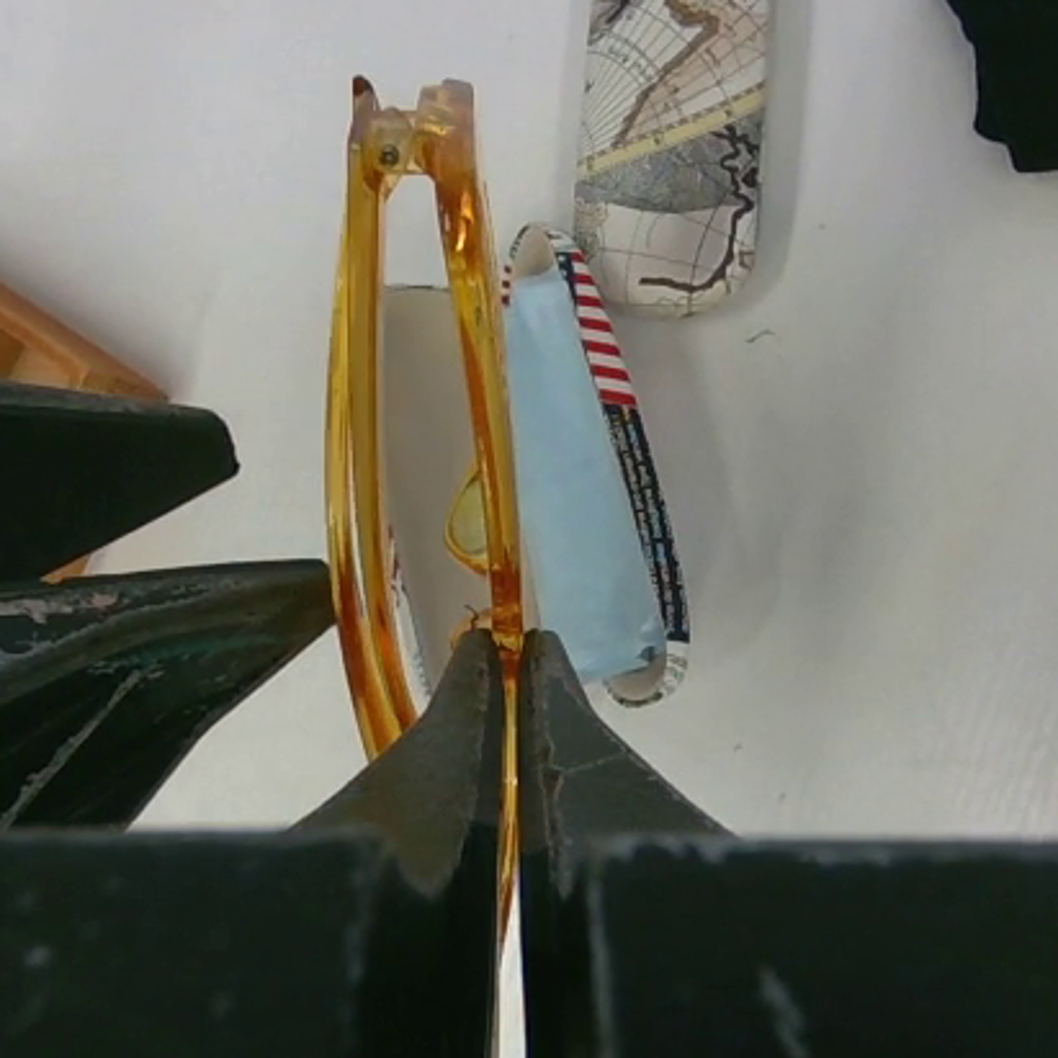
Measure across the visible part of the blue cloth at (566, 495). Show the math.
Real size ~ 13.5 cm
Endpoints: (512, 293), (615, 673)
Size in pixels = sqrt((615 - 512)**2 + (673 - 293)**2) = 394 px
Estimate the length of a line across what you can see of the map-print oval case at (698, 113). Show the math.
Real size ~ 5.7 cm
Endpoints: (585, 105), (762, 118)
Size in pixels = sqrt((762 - 585)**2 + (118 - 105)**2) = 177 px
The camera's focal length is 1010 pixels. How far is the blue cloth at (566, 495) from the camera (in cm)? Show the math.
Distance = focal length * real size / size in pixels = 1010 * 13.5 / 394 = 34.6 cm
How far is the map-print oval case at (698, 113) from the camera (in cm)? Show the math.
Distance = focal length * real size / size in pixels = 1010 * 5.7 / 177 = 32.5 cm
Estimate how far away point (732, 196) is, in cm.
31.4
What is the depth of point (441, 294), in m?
0.35
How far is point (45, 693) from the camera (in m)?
0.11
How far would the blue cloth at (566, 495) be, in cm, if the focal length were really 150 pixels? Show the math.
Distance = focal length * real size / size in pixels = 150 * 13.5 / 394 = 5.1 cm
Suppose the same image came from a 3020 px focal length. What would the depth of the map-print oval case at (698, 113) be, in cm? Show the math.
Distance = focal length * real size / size in pixels = 3020 * 5.7 / 177 = 97.3 cm
